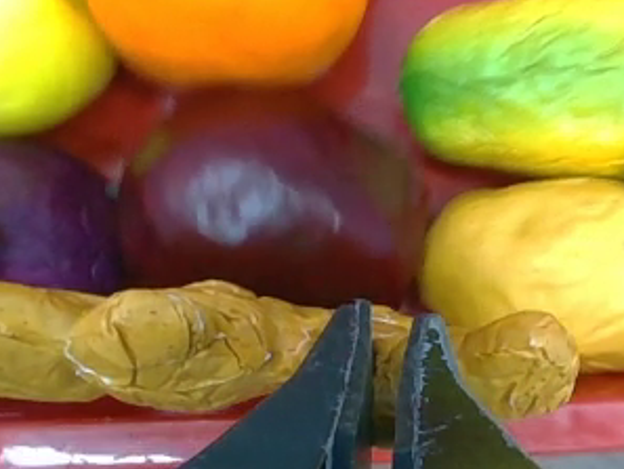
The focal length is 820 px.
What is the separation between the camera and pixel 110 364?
0.481ft

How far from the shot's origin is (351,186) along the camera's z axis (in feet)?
0.671

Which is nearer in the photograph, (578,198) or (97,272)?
(578,198)

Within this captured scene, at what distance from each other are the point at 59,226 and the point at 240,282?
65 mm

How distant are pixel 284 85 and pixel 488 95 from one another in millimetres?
59

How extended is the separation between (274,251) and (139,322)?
57 millimetres

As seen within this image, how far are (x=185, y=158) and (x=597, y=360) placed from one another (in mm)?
120

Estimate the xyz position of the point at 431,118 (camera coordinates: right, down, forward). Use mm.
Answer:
(37, -35, 246)

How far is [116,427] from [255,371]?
6.5cm

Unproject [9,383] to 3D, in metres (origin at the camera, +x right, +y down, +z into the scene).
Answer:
(-0.052, 0.026, 0.154)

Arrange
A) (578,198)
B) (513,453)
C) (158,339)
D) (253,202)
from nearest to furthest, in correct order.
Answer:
(513,453) → (158,339) → (253,202) → (578,198)

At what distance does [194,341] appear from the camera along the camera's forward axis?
14.9 centimetres

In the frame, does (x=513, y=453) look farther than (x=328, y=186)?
No

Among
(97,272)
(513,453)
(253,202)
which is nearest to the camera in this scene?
(513,453)

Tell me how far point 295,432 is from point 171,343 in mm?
59

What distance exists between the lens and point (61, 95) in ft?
0.818

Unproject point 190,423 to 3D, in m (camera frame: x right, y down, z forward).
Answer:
(-0.028, 0.045, 0.205)

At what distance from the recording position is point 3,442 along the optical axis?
0.209 meters

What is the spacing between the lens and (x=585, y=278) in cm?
21.1

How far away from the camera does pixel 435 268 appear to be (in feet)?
0.762

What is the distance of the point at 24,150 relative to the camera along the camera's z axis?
0.253 meters

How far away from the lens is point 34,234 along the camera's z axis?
23.5cm

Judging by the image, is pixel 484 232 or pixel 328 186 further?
pixel 484 232
